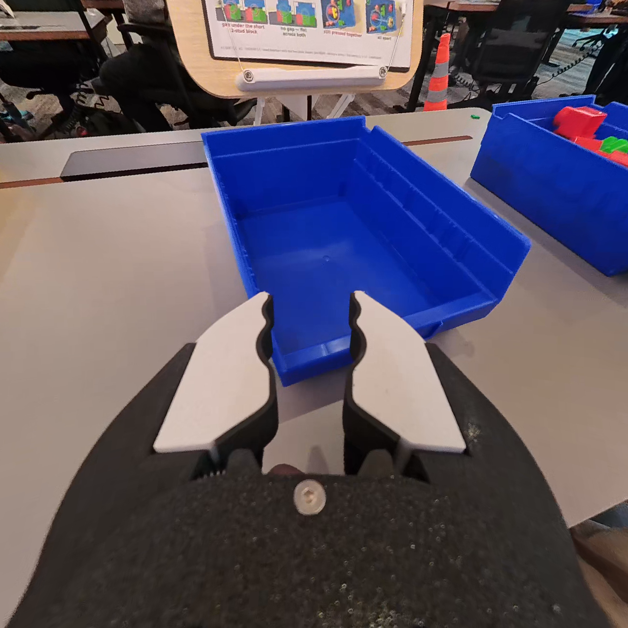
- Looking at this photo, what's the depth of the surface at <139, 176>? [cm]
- 43.9 cm
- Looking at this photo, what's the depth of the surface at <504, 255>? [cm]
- 22.1 cm
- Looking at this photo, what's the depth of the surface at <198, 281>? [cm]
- 30.4 cm
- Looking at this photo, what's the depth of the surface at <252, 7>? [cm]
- 32.4 cm
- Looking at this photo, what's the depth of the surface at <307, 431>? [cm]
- 21.2 cm
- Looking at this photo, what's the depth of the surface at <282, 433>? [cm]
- 21.0 cm
